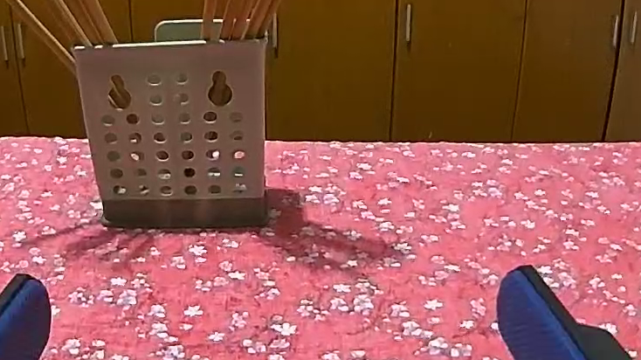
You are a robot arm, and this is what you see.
[request] Grasp planning: width of the perforated metal utensil holder at column 176, row 114? No need to be exact.
[reply] ~13 cm
[request] Find the depth of the perforated metal utensil holder at column 176, row 114. No need to be exact.
[reply] ~36 cm
